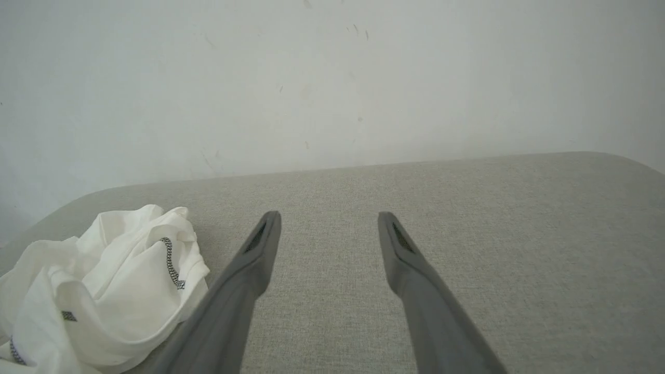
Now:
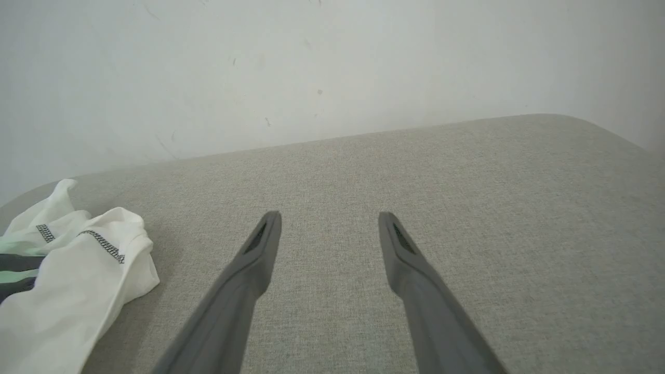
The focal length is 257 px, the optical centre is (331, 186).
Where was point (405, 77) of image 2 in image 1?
[446, 108]
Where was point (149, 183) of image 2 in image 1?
[198, 200]
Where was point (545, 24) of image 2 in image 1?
[594, 61]
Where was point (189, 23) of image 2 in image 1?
[243, 52]
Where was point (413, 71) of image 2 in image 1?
[455, 103]
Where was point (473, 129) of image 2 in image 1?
[518, 166]
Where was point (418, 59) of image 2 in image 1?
[460, 92]
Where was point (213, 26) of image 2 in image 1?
[265, 56]
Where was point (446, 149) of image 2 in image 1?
[491, 186]
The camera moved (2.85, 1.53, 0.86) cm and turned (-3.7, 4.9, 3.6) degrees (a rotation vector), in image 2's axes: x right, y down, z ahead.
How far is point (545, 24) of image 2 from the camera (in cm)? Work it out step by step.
Same point in image 1: (594, 61)
Lens distortion: too large to triangulate
Estimated depth ≈ 45.5 cm
